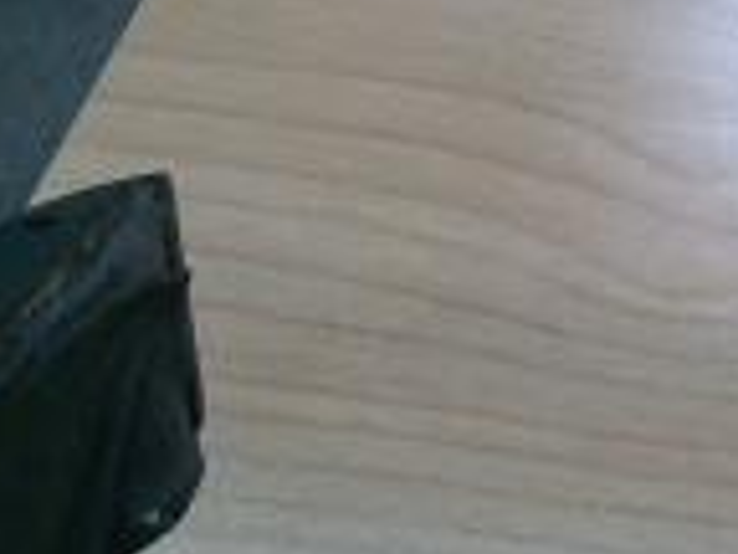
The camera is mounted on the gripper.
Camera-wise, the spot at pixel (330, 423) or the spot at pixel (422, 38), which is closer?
The spot at pixel (330, 423)
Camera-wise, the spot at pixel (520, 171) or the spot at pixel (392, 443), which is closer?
The spot at pixel (392, 443)
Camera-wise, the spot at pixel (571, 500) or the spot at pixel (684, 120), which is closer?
The spot at pixel (571, 500)
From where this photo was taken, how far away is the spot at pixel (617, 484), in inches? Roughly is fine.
5in
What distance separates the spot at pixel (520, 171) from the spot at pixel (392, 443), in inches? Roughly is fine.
2in
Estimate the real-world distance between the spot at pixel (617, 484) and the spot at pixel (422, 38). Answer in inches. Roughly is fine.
4in
